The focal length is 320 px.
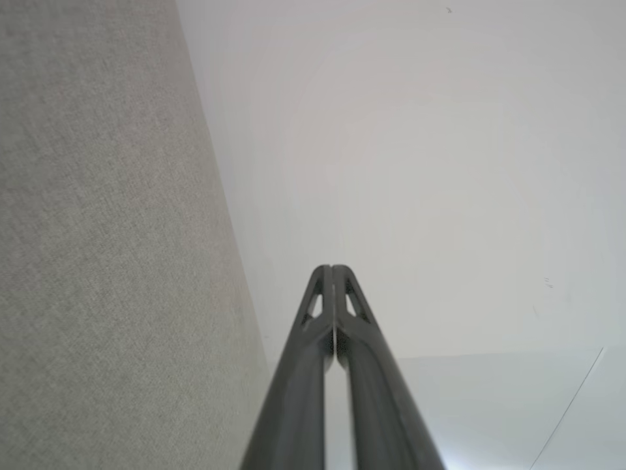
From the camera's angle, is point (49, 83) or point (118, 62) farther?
point (118, 62)

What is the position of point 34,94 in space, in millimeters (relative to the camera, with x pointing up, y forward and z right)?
(68, 156, -134)

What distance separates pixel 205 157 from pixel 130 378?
0.725ft

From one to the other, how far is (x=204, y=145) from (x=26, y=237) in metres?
0.220

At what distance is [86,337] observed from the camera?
18.4 centimetres

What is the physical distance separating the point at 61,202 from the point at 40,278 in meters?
0.039

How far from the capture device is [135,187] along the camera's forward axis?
0.744 feet

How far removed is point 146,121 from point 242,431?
37.3 centimetres

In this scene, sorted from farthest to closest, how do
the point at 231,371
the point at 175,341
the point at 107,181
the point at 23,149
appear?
the point at 231,371 → the point at 175,341 → the point at 107,181 → the point at 23,149

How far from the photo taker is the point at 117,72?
21.4 cm

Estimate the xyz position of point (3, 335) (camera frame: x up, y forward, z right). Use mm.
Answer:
(-43, 142, -133)

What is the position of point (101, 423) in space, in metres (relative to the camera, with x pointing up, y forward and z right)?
(-0.109, 0.193, -0.122)

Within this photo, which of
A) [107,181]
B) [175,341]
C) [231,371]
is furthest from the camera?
[231,371]

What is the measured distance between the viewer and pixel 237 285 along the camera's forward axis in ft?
1.410

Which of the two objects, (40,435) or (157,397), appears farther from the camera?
(157,397)

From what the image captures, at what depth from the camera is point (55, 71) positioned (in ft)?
0.550

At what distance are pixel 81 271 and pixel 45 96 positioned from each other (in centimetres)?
9.1

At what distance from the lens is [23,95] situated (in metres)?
0.151

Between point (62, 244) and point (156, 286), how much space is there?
0.082 meters

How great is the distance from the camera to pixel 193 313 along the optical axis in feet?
0.979

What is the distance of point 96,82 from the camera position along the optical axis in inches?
7.70

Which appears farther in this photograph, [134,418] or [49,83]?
[134,418]

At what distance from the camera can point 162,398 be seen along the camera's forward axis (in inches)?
9.76
